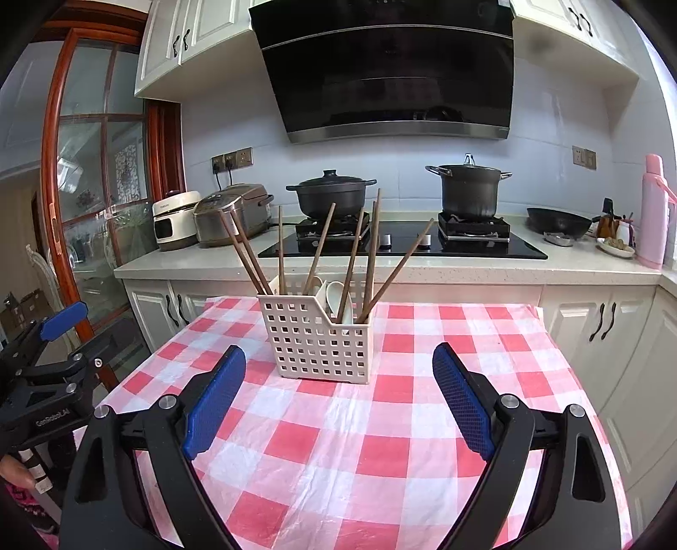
For the spot at pixel x=398, y=283 and the basket at x=318, y=334, whose distance to the camera is larger? Answer in JSON.
Answer:
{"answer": "spot at pixel x=398, y=283"}
For the table at x=487, y=339 and the spot at pixel x=527, y=155, whose distance to the camera is larger? Answer in JSON.
Answer:
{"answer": "spot at pixel x=527, y=155"}
For the spot at pixel x=139, y=229 and the spot at pixel x=196, y=310, whose distance to the camera is larger? Answer in JSON.
Answer:
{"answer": "spot at pixel x=139, y=229"}
For the spot at pixel x=264, y=364 and the spot at pixel x=282, y=444, whose distance to the camera is larger? Answer in JSON.
Answer:
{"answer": "spot at pixel x=264, y=364"}
Let me know the depth of the spot at pixel x=253, y=133. Measure in centimeters. Answer in JSON.
Answer:
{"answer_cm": 108.2}
how far the table at x=487, y=339 from the spot at pixel x=282, y=444
Measure in centimeters. Answer in JSON.
Answer:
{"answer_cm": 39.1}
